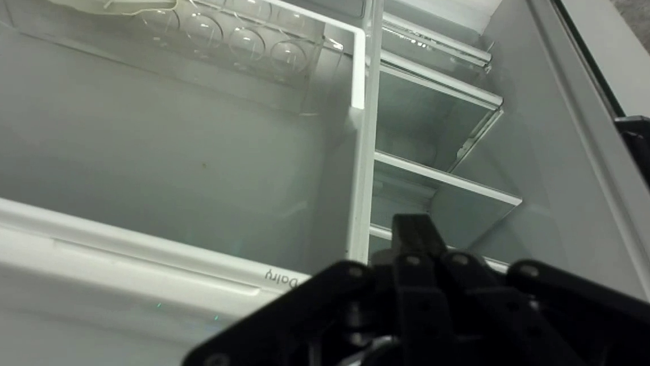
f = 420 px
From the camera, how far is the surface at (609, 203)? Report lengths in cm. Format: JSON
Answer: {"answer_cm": 74.7}
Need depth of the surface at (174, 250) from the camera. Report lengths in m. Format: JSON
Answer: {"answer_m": 0.268}
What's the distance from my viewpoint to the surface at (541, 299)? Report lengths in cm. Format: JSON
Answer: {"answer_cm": 11.1}
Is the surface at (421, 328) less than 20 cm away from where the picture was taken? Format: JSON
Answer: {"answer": true}
